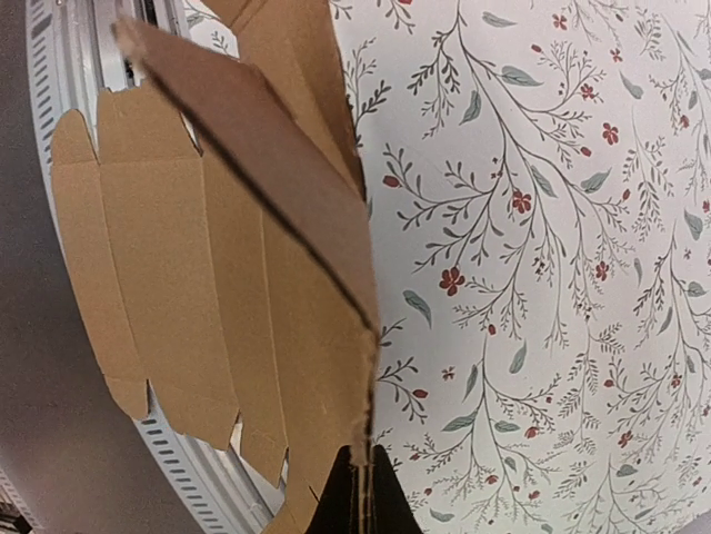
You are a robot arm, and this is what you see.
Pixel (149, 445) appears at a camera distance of 28.3 centimetres.
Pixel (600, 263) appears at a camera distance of 24.8 centimetres.
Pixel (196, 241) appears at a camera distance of 22.0 centimetres.
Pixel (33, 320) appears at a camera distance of 26.7 centimetres.
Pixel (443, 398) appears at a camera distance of 26.8 centimetres.
